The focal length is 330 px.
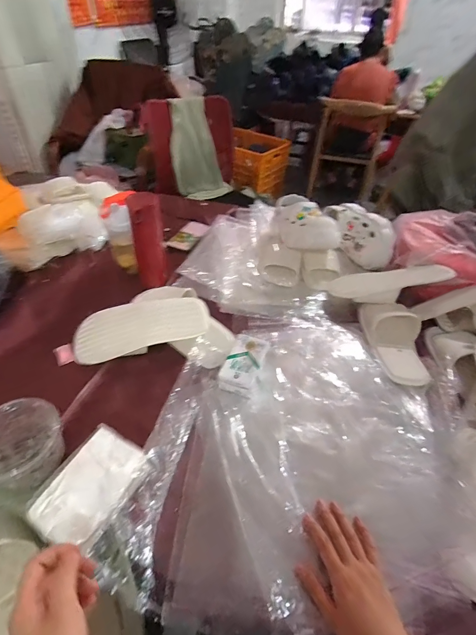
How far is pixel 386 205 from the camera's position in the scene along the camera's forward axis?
136.8 cm

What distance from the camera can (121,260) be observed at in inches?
30.47

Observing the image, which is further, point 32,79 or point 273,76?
point 273,76

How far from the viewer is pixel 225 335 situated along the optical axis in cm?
64.4

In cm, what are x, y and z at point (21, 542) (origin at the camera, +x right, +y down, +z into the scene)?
(-31.7, 33.0, 48.4)

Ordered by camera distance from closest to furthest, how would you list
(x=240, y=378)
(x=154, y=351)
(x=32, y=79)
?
1. (x=240, y=378)
2. (x=154, y=351)
3. (x=32, y=79)

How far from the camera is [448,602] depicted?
397mm

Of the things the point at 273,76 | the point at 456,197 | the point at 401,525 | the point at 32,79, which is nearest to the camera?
the point at 401,525

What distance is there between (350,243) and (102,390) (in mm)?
682

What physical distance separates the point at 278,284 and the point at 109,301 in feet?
1.277

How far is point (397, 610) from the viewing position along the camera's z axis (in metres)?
0.386

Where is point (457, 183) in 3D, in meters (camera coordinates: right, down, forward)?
(0.827, -0.505, 1.245)

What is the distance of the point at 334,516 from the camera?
447 millimetres

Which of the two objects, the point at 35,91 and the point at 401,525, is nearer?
the point at 401,525

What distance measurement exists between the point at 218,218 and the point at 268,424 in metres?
0.686

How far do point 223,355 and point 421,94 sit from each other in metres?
2.325

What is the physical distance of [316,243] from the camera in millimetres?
791

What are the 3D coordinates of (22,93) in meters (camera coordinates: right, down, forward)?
(-0.955, -0.990, 1.460)

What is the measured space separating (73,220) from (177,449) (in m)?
0.679

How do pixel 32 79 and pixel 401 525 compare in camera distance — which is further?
pixel 32 79

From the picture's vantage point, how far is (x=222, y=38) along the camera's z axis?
197.6 centimetres

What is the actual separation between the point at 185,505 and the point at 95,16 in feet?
8.654

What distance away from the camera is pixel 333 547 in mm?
413
